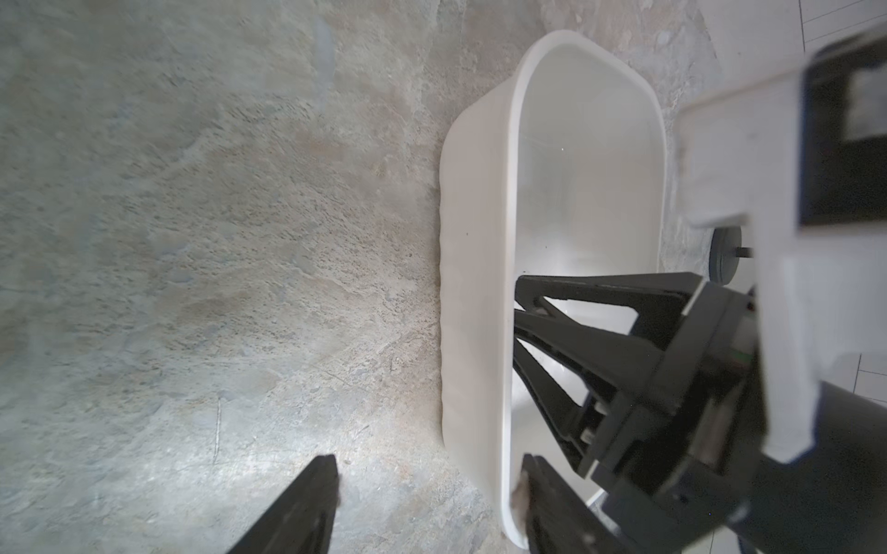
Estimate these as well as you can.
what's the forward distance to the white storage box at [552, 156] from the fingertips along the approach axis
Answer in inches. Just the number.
7.0

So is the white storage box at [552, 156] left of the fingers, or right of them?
right

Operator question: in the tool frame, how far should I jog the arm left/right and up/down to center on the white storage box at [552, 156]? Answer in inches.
right by 3.4, up by 2.6

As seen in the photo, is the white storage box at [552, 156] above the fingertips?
yes

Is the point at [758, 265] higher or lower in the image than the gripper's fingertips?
higher

